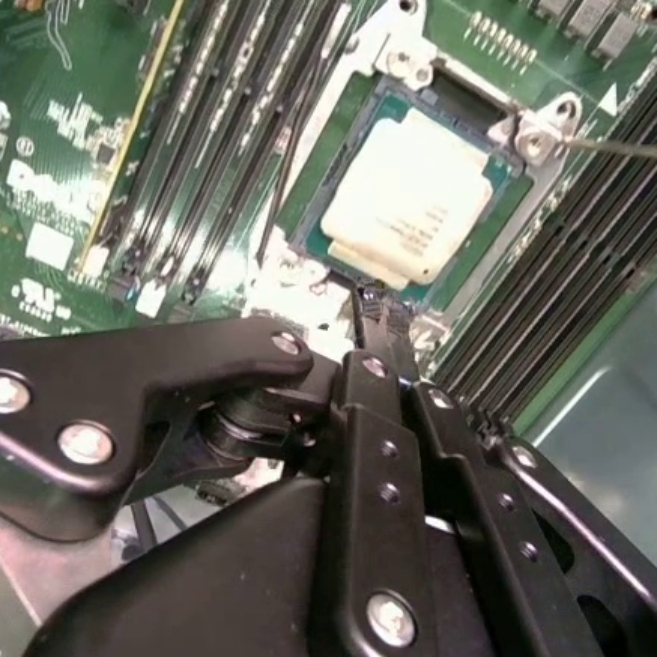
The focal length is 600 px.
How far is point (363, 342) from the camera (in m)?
0.145
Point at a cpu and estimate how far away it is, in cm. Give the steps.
Pixel: (418, 205)
Edges: (365, 271), (450, 132)
Size in the image = sqrt((450 - 365)^2 + (271 - 132)^2) = 163 px
True size: about 4.9 cm
Depth = focal length * true size / size in the image = 600 * 4.9 / 163 = 18.0 cm
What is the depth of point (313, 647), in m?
0.063
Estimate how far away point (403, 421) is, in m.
0.126
